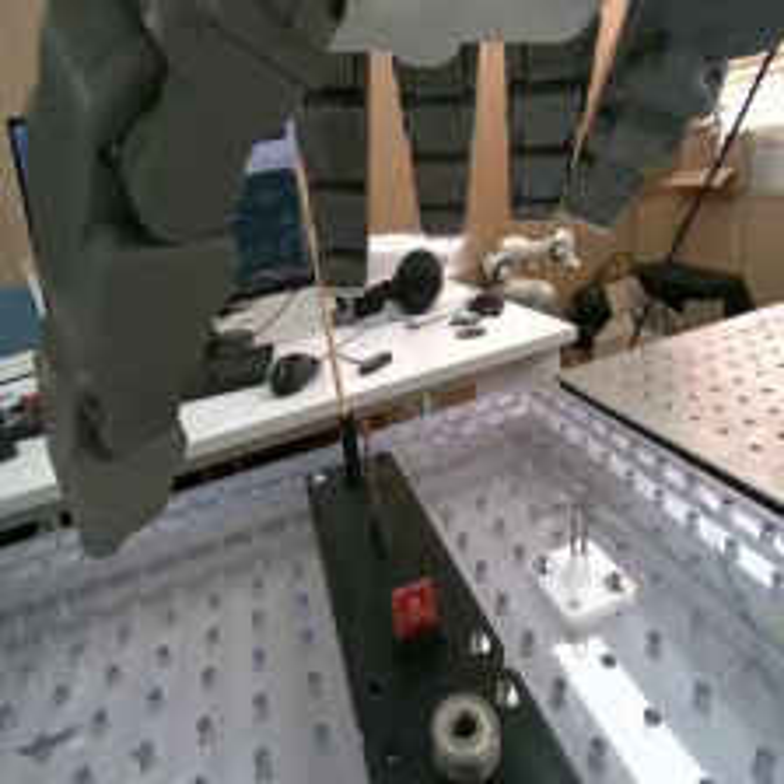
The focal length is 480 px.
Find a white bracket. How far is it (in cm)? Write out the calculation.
Position in the image: (582, 589)
Endpoints: (550, 603), (612, 563)
Size in pixels = sqrt((612 - 550)^2 + (603 - 563)^2) = 74 px
True size: about 3.8 cm
Depth = focal length * true size / size in pixels = 480 * 3.8 / 74 = 24.6 cm
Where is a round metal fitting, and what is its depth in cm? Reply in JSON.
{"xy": [467, 733], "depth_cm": 17.3}
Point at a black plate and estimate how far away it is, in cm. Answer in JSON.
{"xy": [390, 544], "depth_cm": 28.5}
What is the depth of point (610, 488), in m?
0.311
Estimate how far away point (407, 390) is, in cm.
73.8
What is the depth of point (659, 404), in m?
0.397
